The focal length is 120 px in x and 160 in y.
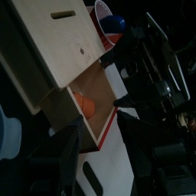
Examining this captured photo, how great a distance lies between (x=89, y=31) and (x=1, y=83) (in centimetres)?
16.8

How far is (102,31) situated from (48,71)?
16.0cm

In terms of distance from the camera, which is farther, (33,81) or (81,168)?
(81,168)

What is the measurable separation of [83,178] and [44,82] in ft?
0.60

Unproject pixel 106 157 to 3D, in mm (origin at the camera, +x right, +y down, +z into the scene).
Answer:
(24, 123, 333)

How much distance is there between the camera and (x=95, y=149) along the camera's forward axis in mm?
204

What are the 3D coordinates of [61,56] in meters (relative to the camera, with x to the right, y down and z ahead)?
(-0.051, -0.045, 0.168)

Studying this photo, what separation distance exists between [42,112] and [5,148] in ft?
0.32

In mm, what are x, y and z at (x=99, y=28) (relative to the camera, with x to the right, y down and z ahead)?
(4, -118, 264)

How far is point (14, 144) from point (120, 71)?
0.42 metres

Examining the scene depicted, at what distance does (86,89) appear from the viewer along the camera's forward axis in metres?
0.31

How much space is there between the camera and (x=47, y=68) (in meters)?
0.15

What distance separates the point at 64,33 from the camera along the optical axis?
18.2 cm

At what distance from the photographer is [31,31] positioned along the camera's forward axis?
145mm

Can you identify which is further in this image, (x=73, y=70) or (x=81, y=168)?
(x=81, y=168)

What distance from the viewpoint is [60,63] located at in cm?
16.4

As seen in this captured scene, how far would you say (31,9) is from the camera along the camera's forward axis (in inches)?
6.01

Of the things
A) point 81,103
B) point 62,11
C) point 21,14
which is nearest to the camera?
point 21,14

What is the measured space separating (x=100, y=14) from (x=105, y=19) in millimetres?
82

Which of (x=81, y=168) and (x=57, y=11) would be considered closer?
(x=57, y=11)

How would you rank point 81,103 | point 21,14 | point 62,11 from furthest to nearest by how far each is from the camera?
point 81,103 → point 62,11 → point 21,14

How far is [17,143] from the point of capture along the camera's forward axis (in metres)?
0.15

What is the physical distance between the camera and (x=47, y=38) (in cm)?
15.9
